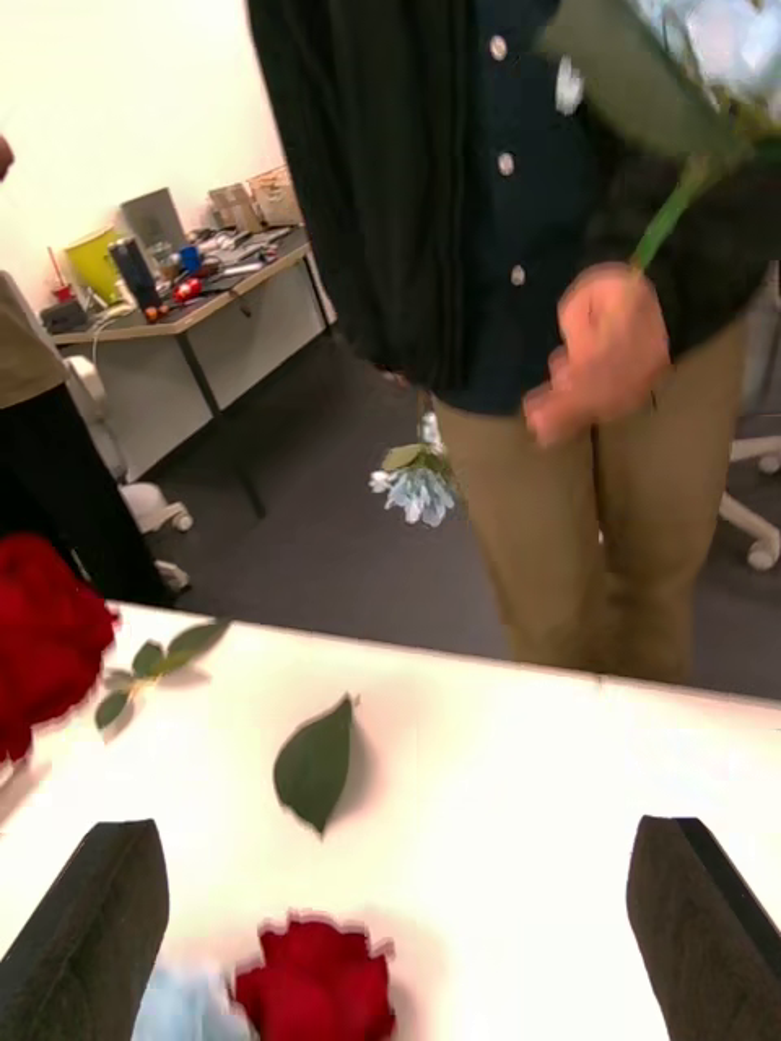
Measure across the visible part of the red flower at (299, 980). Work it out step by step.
Physical size ≈ 7.7 cm
Endpoints: (236, 980), (388, 980)
Size in the image = 388 - 236 = 152 px
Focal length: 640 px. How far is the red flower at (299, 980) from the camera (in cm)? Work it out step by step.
Depth = focal length * physical size / size in the image = 640 * 7.7 / 152 = 32.4 cm
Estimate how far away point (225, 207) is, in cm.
278.1
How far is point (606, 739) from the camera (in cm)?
44.5
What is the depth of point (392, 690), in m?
0.533
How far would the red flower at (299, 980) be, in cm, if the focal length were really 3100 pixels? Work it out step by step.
Depth = focal length * physical size / size in the image = 3100 * 7.7 / 152 = 157.0 cm
